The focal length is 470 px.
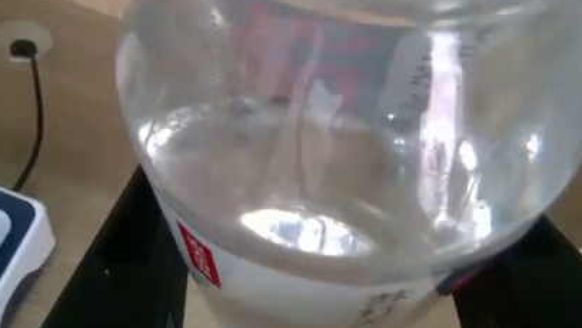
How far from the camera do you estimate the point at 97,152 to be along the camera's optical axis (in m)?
0.43

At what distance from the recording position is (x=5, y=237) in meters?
0.30

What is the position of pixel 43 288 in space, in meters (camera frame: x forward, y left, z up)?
(0.349, 0.188, -0.095)

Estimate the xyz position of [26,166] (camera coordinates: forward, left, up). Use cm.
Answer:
(39.1, 22.8, -0.2)

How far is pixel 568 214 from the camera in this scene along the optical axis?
0.47 meters

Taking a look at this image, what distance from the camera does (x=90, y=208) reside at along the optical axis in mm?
396

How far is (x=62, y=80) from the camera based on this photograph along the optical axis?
451mm

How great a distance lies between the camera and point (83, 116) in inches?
17.33

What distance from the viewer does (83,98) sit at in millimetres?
450

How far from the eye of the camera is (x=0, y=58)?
441mm

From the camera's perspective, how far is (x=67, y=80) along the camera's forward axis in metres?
0.45
